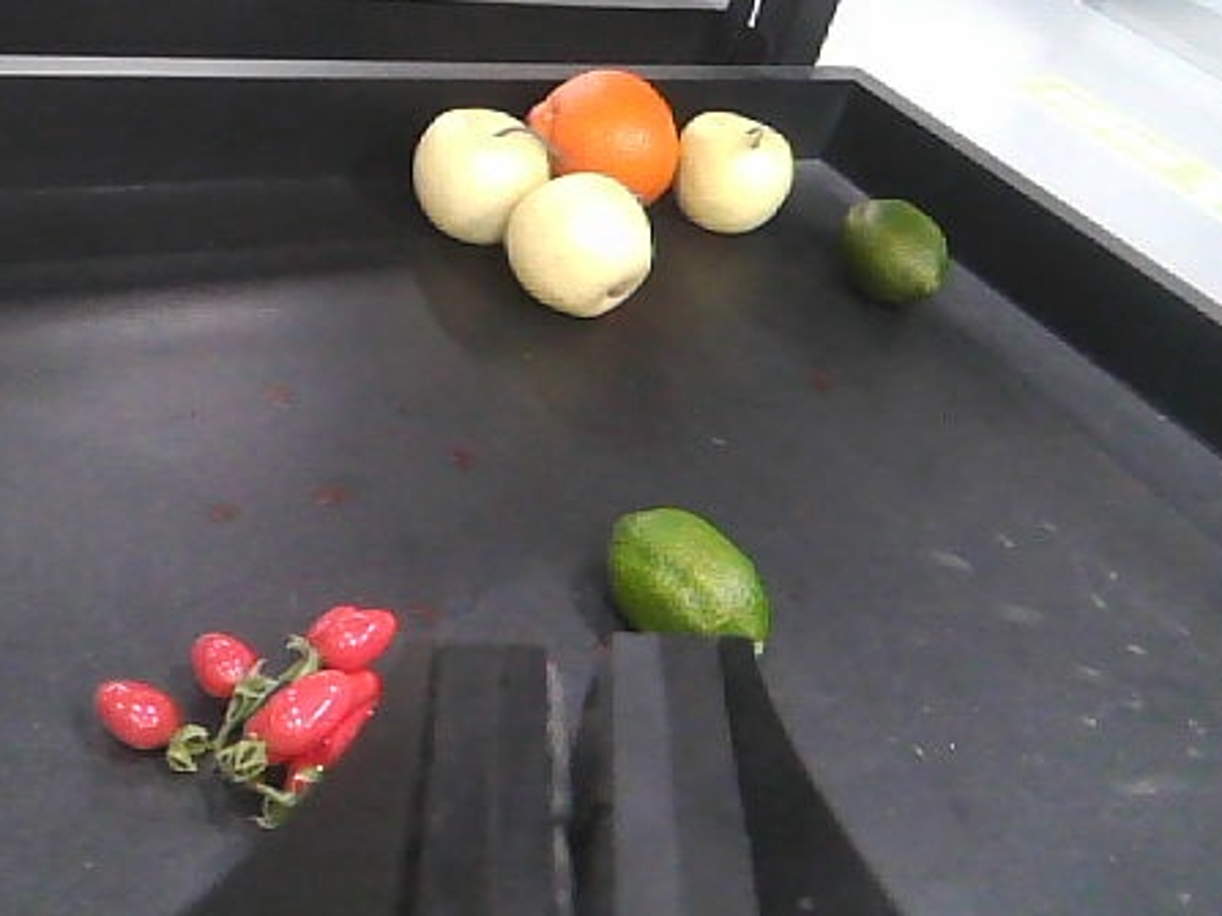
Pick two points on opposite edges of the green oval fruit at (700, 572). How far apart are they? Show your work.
True size ≈ 6.3 cm
Endpoints: (611, 564), (761, 578)
Apparent size = sqrt((761 - 611)^2 + (578 - 564)^2) = 151 px
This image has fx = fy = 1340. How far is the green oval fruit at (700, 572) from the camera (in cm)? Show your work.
Depth = focal length * true size / apparent size = 1340 * 6.3 / 151 = 55.9 cm
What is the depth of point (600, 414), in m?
0.714
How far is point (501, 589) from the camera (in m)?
0.584
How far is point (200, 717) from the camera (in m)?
0.489
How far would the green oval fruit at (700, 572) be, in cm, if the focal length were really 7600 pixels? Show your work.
Depth = focal length * true size / apparent size = 7600 * 6.3 / 151 = 317.1 cm
